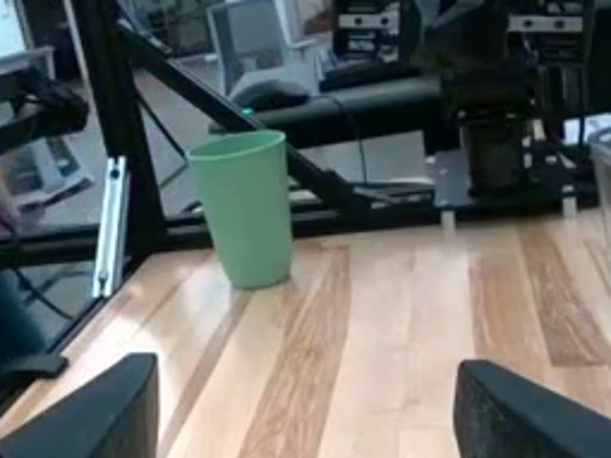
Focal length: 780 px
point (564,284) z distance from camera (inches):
23.3
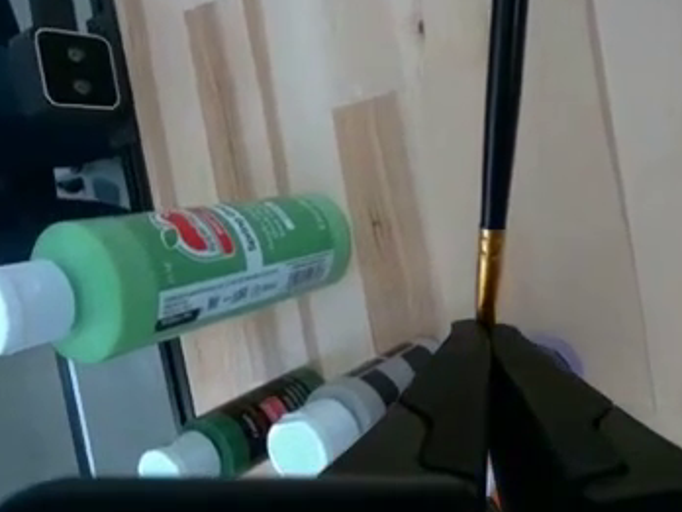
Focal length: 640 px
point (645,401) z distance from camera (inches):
9.9
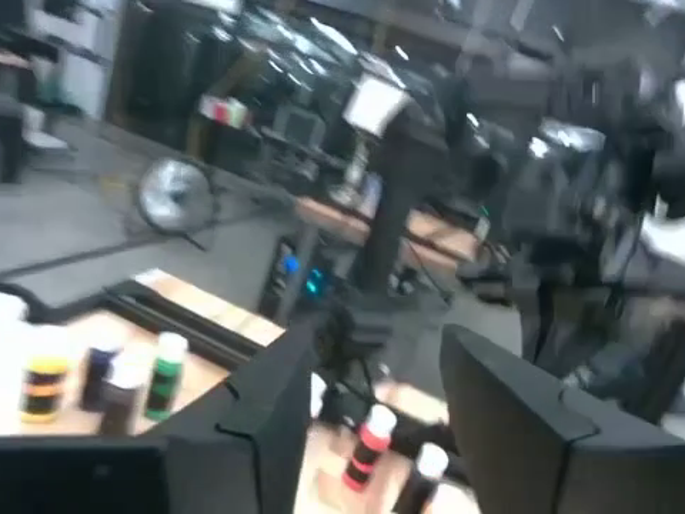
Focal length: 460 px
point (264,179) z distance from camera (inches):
194.2
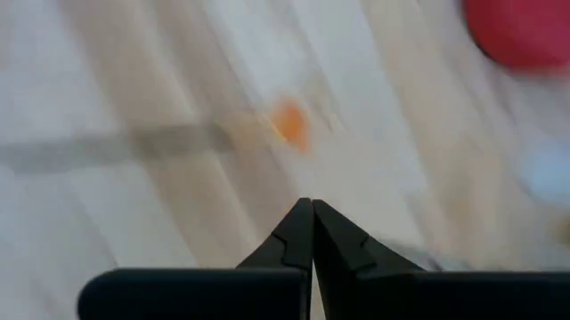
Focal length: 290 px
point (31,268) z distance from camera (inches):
6.9
